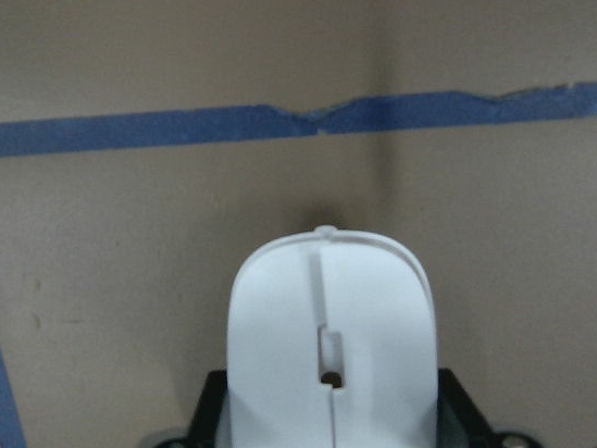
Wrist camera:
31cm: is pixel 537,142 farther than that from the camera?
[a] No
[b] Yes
a
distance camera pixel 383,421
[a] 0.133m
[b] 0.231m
a
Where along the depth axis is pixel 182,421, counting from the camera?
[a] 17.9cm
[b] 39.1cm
a
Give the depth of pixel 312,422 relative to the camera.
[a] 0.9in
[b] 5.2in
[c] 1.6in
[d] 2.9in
b
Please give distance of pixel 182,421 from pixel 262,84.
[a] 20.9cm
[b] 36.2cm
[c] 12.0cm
c
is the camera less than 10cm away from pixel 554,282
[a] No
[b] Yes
a
